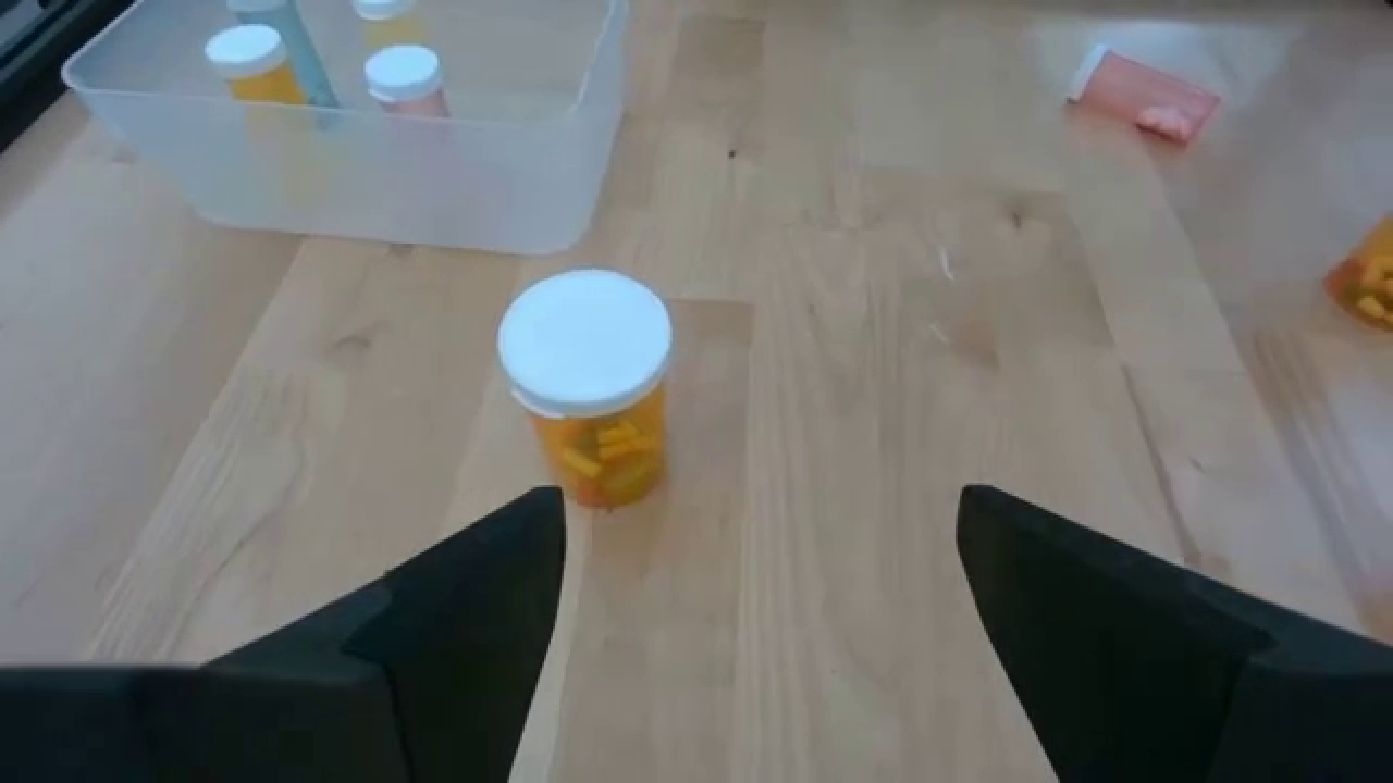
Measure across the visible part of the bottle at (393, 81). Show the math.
Physical size ~ 2.4 cm
Edge pixels: (368, 81), (440, 81)
Apparent size = 440 - 368 = 72 px
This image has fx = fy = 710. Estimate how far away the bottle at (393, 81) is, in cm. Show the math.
Depth = focal length * physical size / apparent size = 710 * 2.4 / 72 = 23.7 cm
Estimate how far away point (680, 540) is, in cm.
22.0
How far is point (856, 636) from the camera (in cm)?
20.4
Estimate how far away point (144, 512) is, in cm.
22.2
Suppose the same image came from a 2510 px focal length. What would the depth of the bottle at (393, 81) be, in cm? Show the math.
Depth = focal length * physical size / apparent size = 2510 * 2.4 / 72 = 83.7 cm
